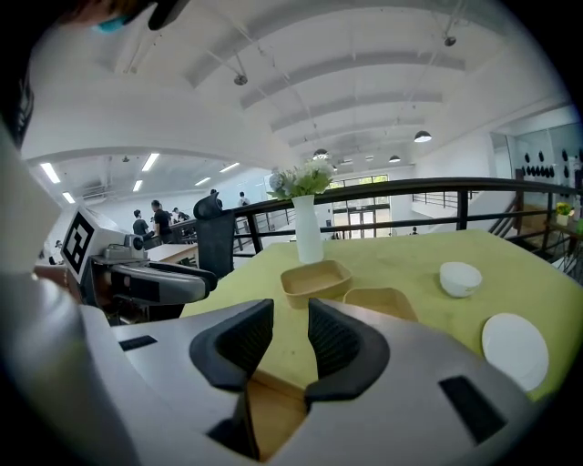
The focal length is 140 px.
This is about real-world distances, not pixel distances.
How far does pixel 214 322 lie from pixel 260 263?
51.9cm

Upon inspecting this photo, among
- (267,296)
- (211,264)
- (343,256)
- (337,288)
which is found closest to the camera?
(337,288)

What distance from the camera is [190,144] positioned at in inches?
79.67

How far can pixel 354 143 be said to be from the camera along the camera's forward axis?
486.2cm

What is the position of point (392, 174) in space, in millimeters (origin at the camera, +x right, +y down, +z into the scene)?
(4705, -2569, 5215)

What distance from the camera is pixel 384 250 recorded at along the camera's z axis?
0.453 metres

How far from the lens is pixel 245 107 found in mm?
2870

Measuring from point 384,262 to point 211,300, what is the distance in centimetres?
54.0

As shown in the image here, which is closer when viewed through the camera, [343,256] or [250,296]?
[250,296]

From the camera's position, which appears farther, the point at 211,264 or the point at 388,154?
the point at 388,154

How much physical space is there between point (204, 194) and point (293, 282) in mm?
6501

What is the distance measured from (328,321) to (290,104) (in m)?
4.592

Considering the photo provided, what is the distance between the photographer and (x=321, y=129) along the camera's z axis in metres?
4.203

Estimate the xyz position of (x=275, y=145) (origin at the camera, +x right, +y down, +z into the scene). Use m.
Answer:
(-0.494, -2.999, 4.394)

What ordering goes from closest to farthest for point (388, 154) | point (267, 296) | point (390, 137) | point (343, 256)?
1. point (267, 296)
2. point (343, 256)
3. point (390, 137)
4. point (388, 154)

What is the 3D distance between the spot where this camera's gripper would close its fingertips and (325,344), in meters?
0.050

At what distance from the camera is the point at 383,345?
0.138 ft

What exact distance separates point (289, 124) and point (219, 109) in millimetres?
2271

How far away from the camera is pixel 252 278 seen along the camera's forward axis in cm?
45.5

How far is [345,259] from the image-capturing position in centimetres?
46.0

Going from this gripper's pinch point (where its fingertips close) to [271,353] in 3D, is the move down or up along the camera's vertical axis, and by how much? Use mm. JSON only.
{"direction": "down", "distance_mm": 153}

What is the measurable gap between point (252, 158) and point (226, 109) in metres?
1.494

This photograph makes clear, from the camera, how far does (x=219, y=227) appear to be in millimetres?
940

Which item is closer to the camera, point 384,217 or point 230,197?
point 384,217

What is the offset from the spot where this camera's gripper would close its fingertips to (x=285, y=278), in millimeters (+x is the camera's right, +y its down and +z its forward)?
(-4, 76, 253)

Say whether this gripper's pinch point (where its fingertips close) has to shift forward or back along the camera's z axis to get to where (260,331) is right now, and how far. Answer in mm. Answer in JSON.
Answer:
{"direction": "back", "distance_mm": 23}

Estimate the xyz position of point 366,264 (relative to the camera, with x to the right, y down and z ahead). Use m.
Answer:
(0.245, 0.109, 0.399)
